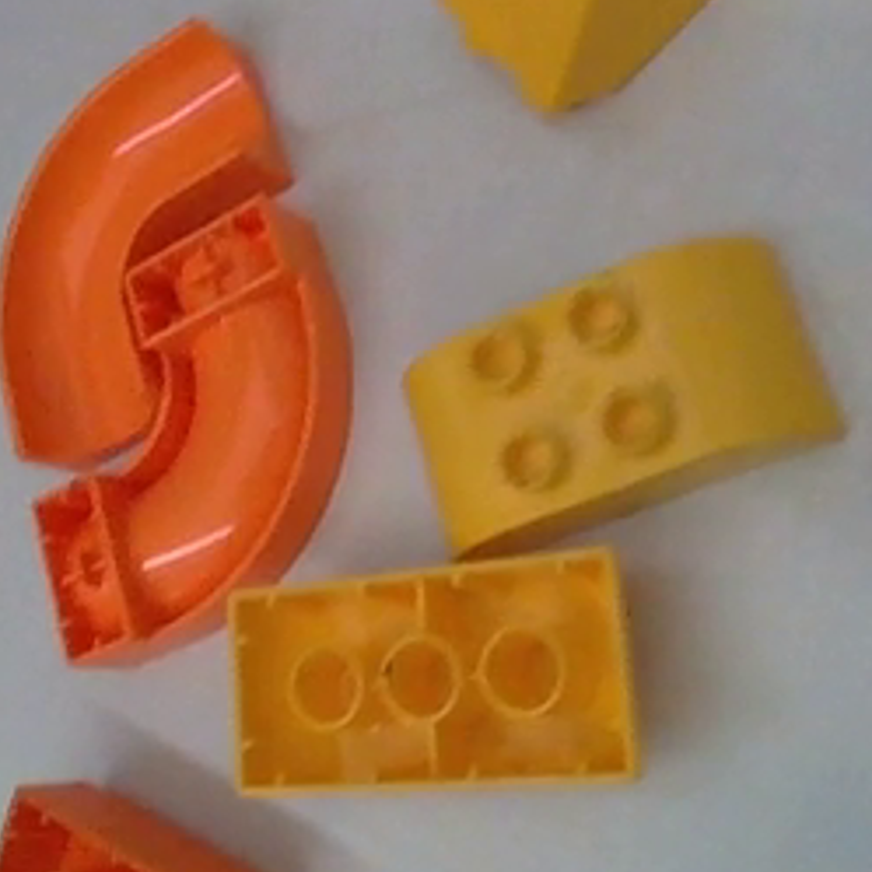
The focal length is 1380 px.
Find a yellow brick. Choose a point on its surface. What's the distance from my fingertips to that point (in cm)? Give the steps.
Where the fingertips would meet: at (310, 842), depth ≈ 9.4 cm
Yellow brick: at (660, 376), depth ≈ 19.5 cm
Forward = object depth - fingertip depth = 19.5 - 9.4 = 10.1 cm
Right of the fingertips ≈ 5.1 cm
Down from the fingertips ≈ -3.0 cm
Total distance = √(forward² + right² + down²) = √(10.1² + 5.1² + (-3.0)²) = 11.7 cm
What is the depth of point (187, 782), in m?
0.244
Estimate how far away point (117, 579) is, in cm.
23.9
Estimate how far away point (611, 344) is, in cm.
19.7
